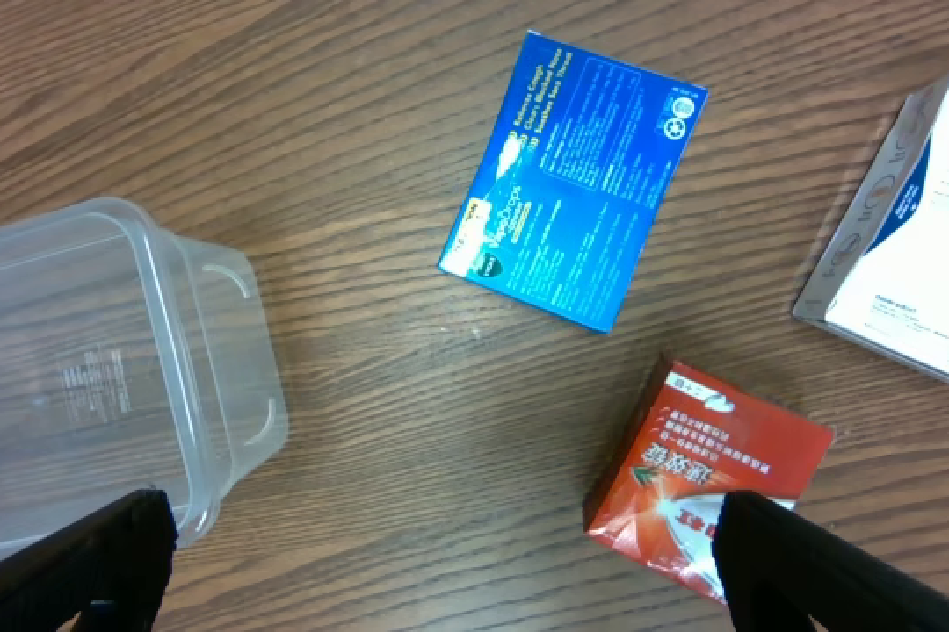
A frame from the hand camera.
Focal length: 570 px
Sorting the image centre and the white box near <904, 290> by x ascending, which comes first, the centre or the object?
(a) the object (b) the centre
b

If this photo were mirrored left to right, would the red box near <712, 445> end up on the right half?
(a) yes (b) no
b

